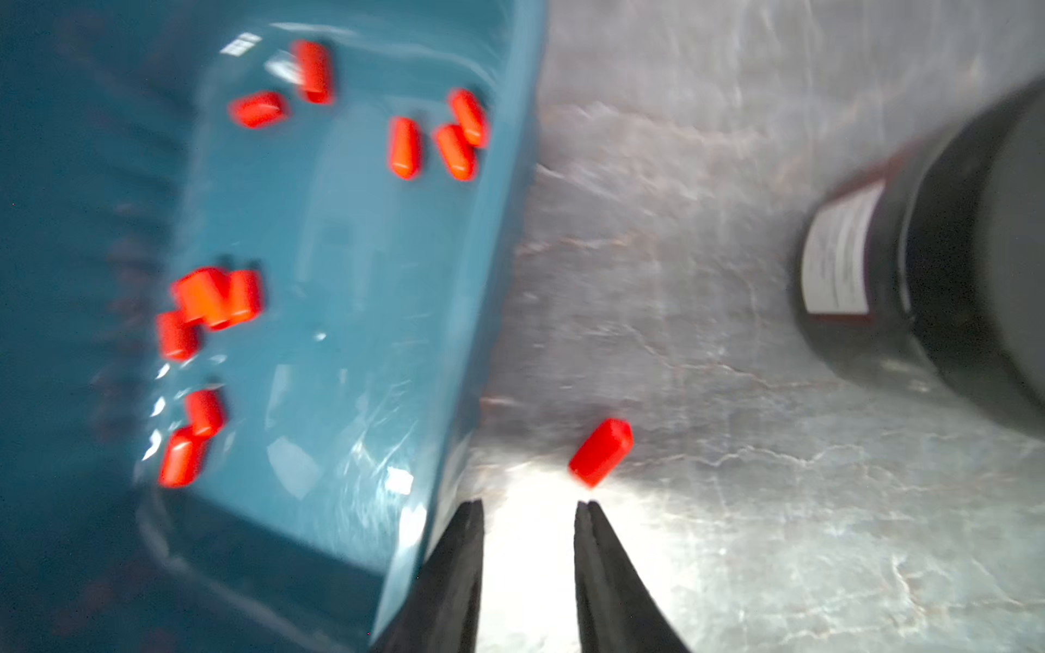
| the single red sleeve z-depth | 122mm |
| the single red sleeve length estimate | 26mm |
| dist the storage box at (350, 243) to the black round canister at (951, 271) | 162mm |
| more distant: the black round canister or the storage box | The storage box |
